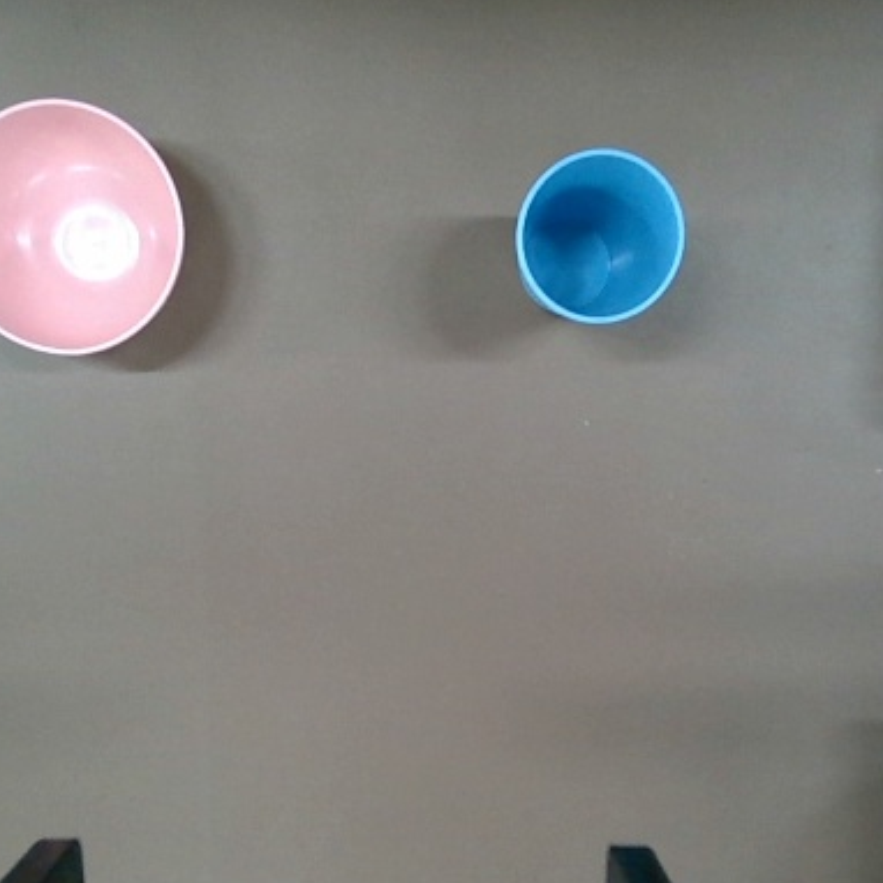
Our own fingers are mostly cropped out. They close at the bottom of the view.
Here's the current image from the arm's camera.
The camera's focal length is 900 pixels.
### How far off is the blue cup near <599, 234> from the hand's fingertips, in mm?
Roughly 446mm

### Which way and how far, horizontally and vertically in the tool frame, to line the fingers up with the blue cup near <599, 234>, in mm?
124mm to the right and 195mm up

